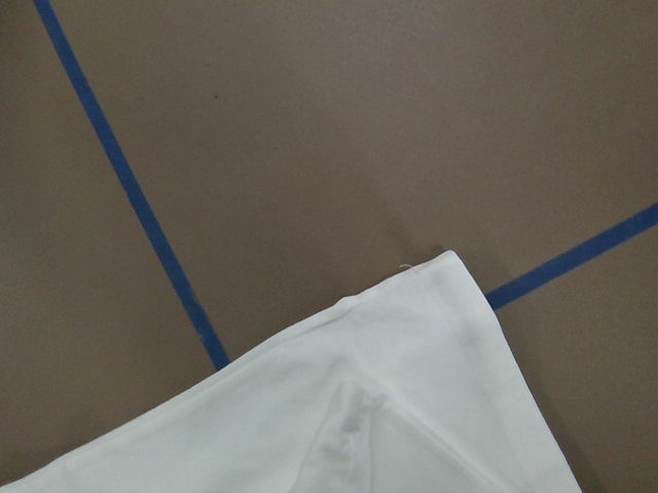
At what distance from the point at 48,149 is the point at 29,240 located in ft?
0.196

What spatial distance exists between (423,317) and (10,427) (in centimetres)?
26.2

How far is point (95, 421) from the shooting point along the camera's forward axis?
0.286 m

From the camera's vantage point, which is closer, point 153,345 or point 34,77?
point 153,345

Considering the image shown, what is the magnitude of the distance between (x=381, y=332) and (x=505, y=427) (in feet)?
0.264

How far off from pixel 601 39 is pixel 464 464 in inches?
9.56

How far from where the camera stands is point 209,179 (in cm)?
28.7

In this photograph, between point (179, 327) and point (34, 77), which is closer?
point (179, 327)

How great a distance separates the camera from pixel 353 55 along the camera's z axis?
280mm

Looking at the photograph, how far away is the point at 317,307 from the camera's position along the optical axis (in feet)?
0.895

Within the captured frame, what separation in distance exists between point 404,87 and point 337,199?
2.96 inches

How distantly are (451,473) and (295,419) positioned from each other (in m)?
0.088

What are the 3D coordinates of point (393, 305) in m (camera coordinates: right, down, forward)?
(0.035, 0.033, 0.262)

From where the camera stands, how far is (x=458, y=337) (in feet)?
0.835

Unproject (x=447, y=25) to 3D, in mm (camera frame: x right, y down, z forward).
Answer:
(68, -127, 273)

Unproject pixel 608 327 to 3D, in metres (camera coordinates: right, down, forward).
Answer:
(0.146, 0.043, 0.250)

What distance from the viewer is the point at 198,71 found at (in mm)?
293

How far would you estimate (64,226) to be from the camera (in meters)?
0.298

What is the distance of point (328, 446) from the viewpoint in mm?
263

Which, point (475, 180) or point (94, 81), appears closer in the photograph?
point (475, 180)

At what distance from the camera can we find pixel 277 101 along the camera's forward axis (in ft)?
0.934
